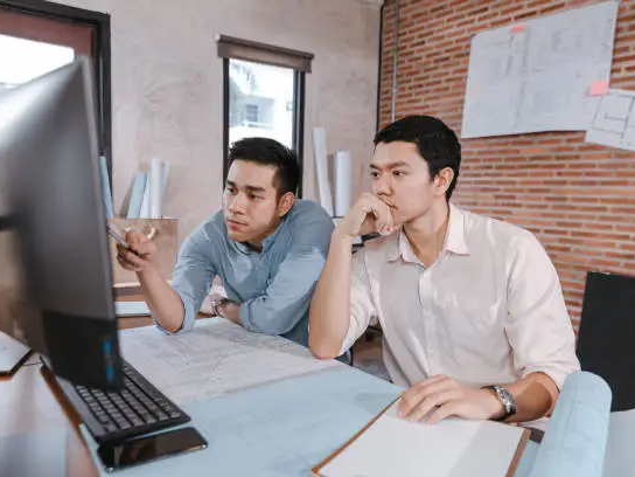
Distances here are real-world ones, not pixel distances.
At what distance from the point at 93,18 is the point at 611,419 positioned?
3.21 m

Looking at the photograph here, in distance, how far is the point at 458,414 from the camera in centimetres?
78

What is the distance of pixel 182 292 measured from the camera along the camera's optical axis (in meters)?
1.37

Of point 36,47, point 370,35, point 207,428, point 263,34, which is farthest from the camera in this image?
point 370,35

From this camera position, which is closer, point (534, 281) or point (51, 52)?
point (534, 281)

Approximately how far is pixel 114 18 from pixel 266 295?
2447 mm

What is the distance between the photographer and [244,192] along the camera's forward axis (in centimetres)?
149

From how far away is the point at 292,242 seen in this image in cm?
150

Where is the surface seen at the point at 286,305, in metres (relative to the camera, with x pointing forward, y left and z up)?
(1.33, 0.09, -0.19)

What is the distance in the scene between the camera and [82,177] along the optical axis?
0.47m

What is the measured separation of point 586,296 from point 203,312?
256 centimetres

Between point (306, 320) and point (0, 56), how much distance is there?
245 cm

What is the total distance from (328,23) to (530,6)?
4.94ft

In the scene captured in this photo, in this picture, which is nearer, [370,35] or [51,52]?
[51,52]

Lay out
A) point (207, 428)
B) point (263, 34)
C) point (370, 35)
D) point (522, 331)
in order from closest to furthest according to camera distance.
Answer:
point (207, 428) → point (522, 331) → point (263, 34) → point (370, 35)

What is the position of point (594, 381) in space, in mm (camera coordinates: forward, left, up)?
(647, -370, -191)

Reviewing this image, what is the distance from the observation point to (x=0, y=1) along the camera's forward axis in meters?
2.60

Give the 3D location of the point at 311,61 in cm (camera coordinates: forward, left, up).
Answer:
(386, 5, 141)

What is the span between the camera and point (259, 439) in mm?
733

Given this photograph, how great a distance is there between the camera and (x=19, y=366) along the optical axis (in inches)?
40.1

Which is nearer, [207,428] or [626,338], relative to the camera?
[207,428]

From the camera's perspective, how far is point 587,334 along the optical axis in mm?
3056

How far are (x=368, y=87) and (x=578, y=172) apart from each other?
190 centimetres
